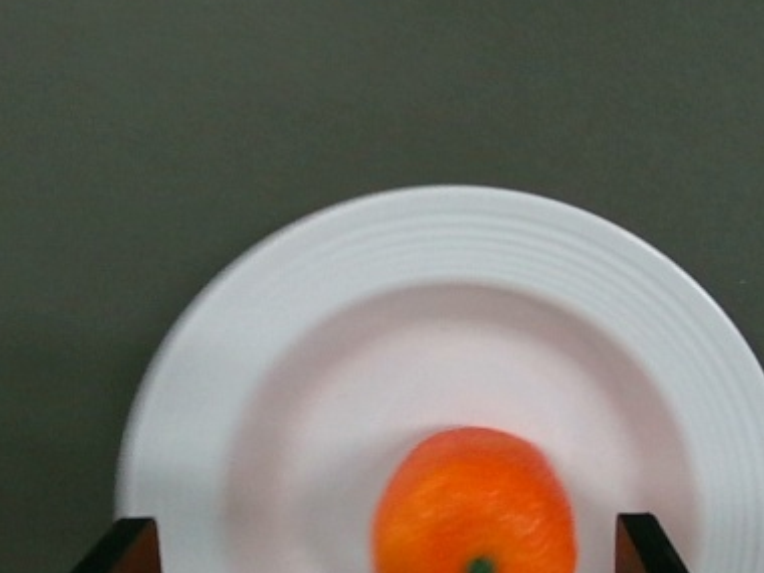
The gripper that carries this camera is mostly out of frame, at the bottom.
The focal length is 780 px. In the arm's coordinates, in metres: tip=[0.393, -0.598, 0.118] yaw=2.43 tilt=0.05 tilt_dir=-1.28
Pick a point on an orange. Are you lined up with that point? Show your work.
Orange: pixel (475, 539)
Where the gripper would land: (426, 425)
Error right in the image ≈ 0.018 m
Error up in the image ≈ -0.020 m
Image right, in the arm's axes = (cos(yaw), sin(yaw)) = (cos(2.43), sin(2.43)) = (-0.757, 0.653)
Image up, in the arm's axes = (-sin(yaw), cos(yaw)) = (-0.653, -0.757)
Move = error right × image right + error up × image up = 0.018 × (-0.757, 0.653) + (-0.020) × (-0.653, -0.757) = (-0.001, 0.027) m
Target = tip + move = (0.393, -0.598) + (-0.001, 0.027) = (0.392, -0.571) m
Distance to move = √((-0.001)² + 0.027²) = 0.027 m
Lined up (within 0.02 m)? 0.027 ≥ 0.02, so no
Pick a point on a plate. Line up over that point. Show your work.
Plate: pixel (455, 214)
Where the gripper would land: (426, 425)
Error right in the image ≈ 0.013 m
Error up in the image ≈ 0.076 m
Image right, in the arm's axes = (cos(yaw), sin(yaw)) = (cos(2.43), sin(2.43)) = (-0.757, 0.653)
Image up, in the arm's axes = (-sin(yaw), cos(yaw)) = (-0.653, -0.757)
Move = error right × image right + error up × image up = 0.013 × (-0.757, 0.653) + 0.076 × (-0.653, -0.757) = (-0.059, -0.049) m
Target = tip + move = (0.393, -0.598) + (-0.059, -0.049) = (0.334, -0.647) m
Distance to move = √((-0.059)² + (-0.049)²) = 0.077 m
Lined up before the move (within 0.02 m)? 0.077 ≥ 0.02, so no
